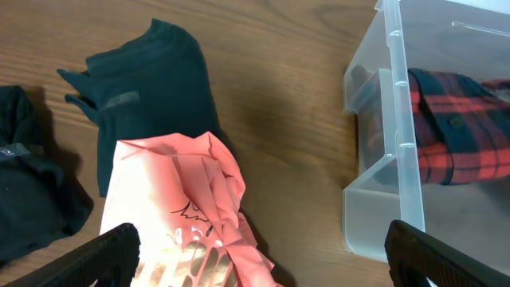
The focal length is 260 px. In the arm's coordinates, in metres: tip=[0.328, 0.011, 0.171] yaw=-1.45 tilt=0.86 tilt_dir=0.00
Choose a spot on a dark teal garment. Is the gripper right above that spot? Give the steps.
Dark teal garment: at (142, 87)
Spot straight below the gripper: (231, 244)
Gap right in the image ≈ -0.103 m
Gap up in the image ≈ 0.157 m
Image right, in the arm's axes = (cos(yaw), sin(yaw)) = (cos(-1.45), sin(-1.45)) = (0.121, -0.993)
Image up, in the arm's axes = (-sin(yaw), cos(yaw)) = (0.993, 0.121)
Move = gap right * image right + gap up * image up = -0.103 * (0.121, -0.993) + 0.157 * (0.993, 0.121) = (0.143, 0.121) m
Target = tip + move = (0.328, 0.011) + (0.143, 0.121) = (0.471, 0.132) m
Distance to move = sqrt(0.143^2 + 0.121^2) = 0.187 m
Lined up (within 0.02 m)? 0.187 >= 0.02, so no
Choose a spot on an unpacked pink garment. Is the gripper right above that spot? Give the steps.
Unpacked pink garment: at (176, 190)
Spot straight below the gripper: (231, 244)
Gap right in the image ≈ -0.048 m
Gap up in the image ≈ 0.040 m
Image right, in the arm's axes = (cos(yaw), sin(yaw)) = (cos(-1.45), sin(-1.45)) = (0.121, -0.993)
Image up, in the arm's axes = (-sin(yaw), cos(yaw)) = (0.993, 0.121)
Move = gap right * image right + gap up * image up = -0.048 * (0.121, -0.993) + 0.040 * (0.993, 0.121) = (0.034, 0.053) m
Target = tip + move = (0.328, 0.011) + (0.034, 0.053) = (0.362, 0.064) m
Distance to move = sqrt(0.034^2 + 0.053^2) = 0.063 m
Lined up (within 0.02 m)? 0.063 >= 0.02, so no
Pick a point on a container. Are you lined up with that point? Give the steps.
Container: at (433, 35)
Spot straight below the gripper: (231, 244)
Gap right in the image ≈ 0.195 m
Gap up in the image ≈ 0.202 m
Image right, in the arm's axes = (cos(yaw), sin(yaw)) = (cos(-1.45), sin(-1.45)) = (0.121, -0.993)
Image up, in the arm's axes = (-sin(yaw), cos(yaw)) = (0.993, 0.121)
Move = gap right * image right + gap up * image up = 0.195 * (0.121, -0.993) + 0.202 * (0.993, 0.121) = (0.224, -0.169) m
Target = tip + move = (0.328, 0.011) + (0.224, -0.169) = (0.552, -0.158) m
Distance to move = sqrt(0.224^2 + (-0.169)^2) = 0.281 m
Lined up (within 0.02 m)? 0.281 >= 0.02, so no
